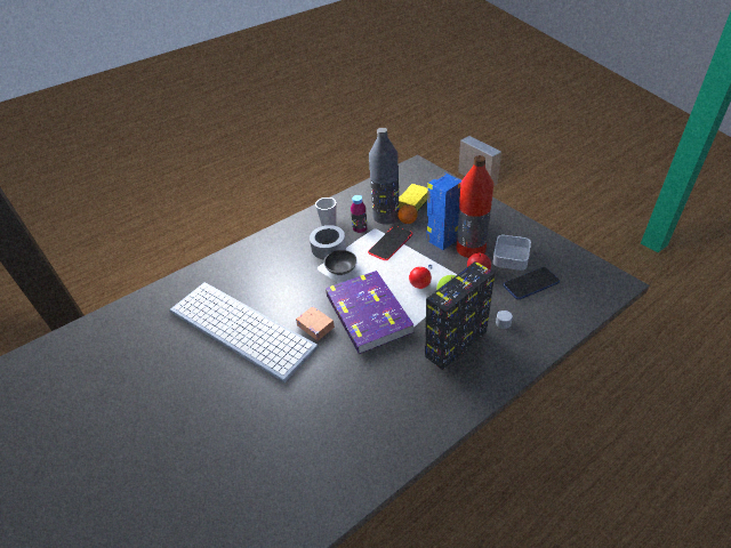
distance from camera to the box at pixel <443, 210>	1.47 m
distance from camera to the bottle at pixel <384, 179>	1.56 m
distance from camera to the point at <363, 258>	1.57 m
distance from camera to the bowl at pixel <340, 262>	1.56 m
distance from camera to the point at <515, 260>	1.47 m
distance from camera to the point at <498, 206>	1.71 m
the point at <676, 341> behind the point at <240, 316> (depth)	0.75 m
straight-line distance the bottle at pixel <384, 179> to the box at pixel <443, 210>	0.22 m
